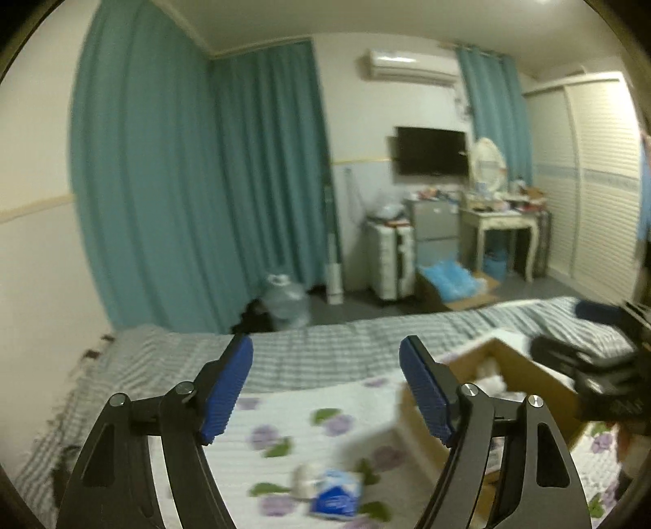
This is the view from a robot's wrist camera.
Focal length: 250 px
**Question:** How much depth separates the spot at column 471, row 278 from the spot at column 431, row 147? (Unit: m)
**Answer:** 0.37 meters

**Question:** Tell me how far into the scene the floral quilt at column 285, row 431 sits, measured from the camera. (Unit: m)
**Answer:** 0.33 meters

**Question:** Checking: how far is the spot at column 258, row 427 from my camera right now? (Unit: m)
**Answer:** 0.33 meters

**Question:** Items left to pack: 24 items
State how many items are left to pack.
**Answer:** 24 items

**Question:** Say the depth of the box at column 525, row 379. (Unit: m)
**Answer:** 0.25 meters

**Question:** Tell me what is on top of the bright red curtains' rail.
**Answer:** The curtains are teal, not red.

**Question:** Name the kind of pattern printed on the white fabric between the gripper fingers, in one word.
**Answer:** Floral

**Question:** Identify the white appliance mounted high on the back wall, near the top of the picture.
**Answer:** It is a wall-mounted air conditioner.

